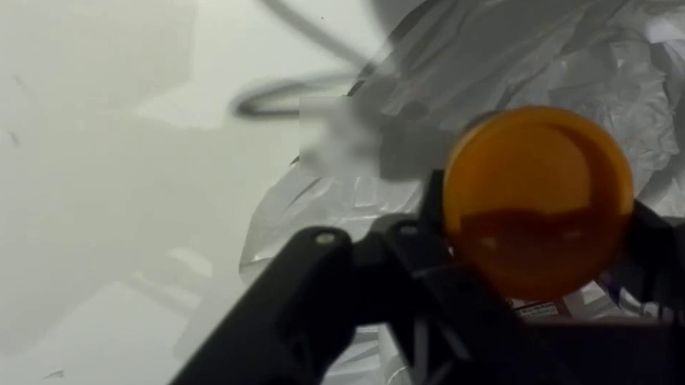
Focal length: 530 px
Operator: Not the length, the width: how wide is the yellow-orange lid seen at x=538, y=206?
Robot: About 2.0 in.
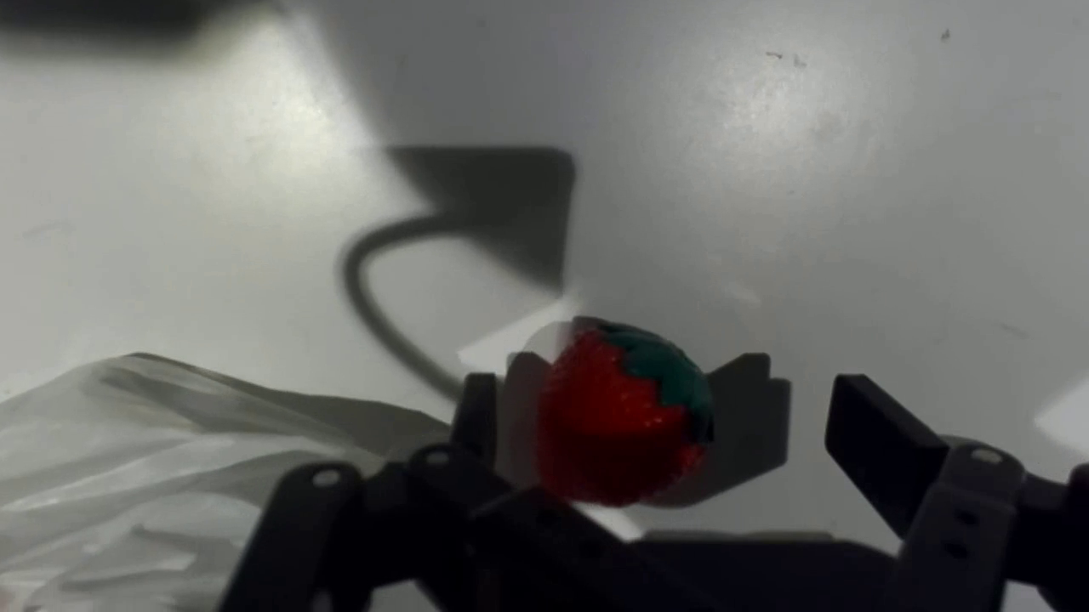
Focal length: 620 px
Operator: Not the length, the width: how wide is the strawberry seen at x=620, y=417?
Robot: About 1.7 in.
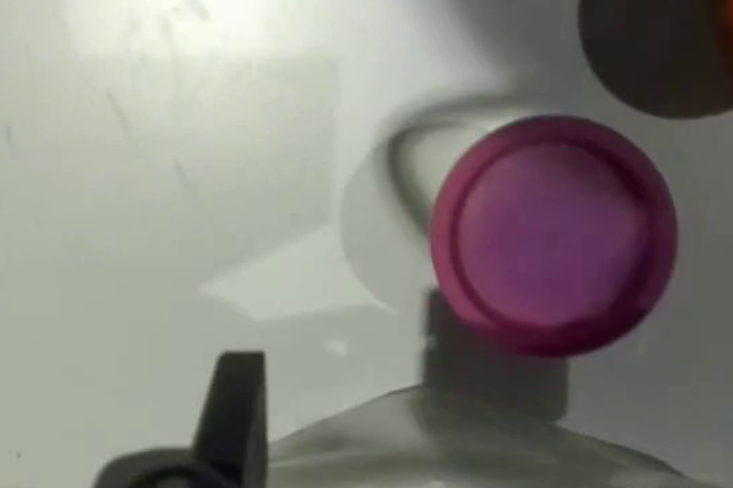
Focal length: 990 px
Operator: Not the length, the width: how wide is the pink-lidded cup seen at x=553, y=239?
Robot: About 2.0 in.
